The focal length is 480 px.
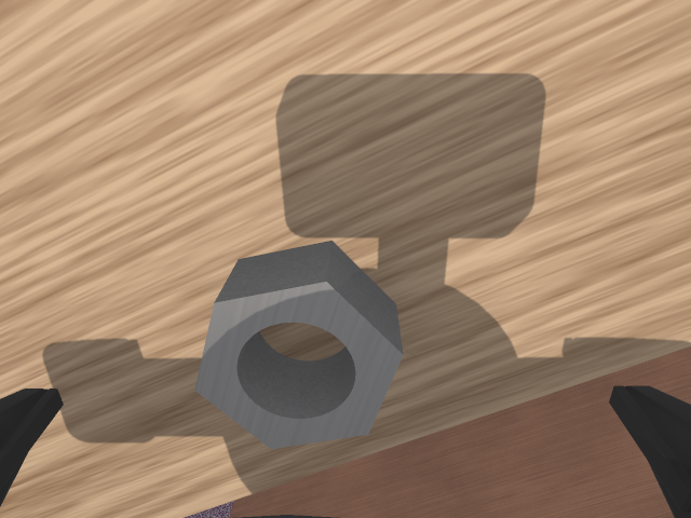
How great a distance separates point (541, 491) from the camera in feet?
0.84

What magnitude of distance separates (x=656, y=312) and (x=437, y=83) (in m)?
0.07

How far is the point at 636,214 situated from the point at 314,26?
7.8cm

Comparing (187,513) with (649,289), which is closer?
(649,289)

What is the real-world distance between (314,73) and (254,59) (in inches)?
0.47

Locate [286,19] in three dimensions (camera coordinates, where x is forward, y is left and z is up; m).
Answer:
(0.089, 0.011, 0.045)

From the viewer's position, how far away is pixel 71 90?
3.75 inches

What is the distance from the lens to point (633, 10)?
8.7 cm

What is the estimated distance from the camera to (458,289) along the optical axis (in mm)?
112

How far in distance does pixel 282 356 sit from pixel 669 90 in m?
0.10

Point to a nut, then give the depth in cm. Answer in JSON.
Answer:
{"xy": [289, 384], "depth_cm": 11.2}

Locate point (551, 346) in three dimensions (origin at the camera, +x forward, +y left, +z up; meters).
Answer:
(0.118, -0.051, -0.022)

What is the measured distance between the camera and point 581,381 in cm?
12.2

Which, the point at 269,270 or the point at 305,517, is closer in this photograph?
the point at 305,517

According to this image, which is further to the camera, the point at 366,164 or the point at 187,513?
the point at 187,513

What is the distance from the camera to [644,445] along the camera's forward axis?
78mm

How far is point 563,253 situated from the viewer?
0.11 metres

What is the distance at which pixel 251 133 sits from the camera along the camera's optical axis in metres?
0.10
